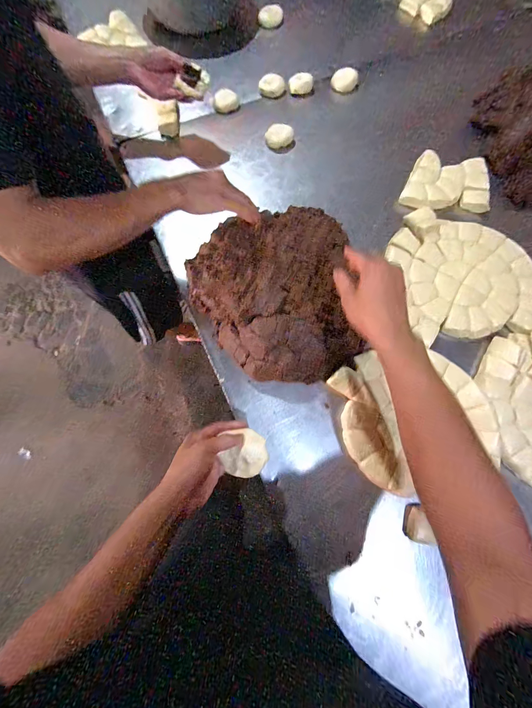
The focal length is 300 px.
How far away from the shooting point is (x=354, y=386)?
0.546m

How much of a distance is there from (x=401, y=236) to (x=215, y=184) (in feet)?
1.358

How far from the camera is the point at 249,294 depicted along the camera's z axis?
19.52 inches

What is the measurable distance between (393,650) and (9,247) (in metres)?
0.784

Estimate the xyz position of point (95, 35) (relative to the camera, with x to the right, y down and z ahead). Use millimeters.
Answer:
(-431, -807, 764)

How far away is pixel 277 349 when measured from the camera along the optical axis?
0.498 m

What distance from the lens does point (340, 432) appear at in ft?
1.757

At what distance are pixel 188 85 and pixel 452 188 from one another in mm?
612

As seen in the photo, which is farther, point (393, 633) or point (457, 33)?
point (457, 33)

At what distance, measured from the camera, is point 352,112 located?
30.06 inches

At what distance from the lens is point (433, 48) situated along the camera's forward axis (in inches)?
32.34

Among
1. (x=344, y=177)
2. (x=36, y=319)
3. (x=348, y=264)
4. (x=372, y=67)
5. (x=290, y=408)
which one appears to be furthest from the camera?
(x=372, y=67)

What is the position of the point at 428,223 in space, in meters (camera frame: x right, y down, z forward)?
(0.346, -0.278, 0.643)

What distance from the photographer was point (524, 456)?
0.519 m

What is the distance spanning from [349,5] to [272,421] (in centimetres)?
119.3

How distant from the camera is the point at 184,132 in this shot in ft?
2.393

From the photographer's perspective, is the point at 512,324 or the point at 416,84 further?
the point at 416,84

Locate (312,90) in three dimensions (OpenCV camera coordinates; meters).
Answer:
(0.118, -0.672, 0.769)

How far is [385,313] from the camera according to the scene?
34.9 cm

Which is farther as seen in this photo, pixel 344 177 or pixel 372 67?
pixel 372 67

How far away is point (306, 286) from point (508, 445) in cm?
44.2

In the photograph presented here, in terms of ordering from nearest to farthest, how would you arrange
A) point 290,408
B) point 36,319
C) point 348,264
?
point 348,264 → point 36,319 → point 290,408

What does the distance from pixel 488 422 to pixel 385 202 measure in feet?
1.693
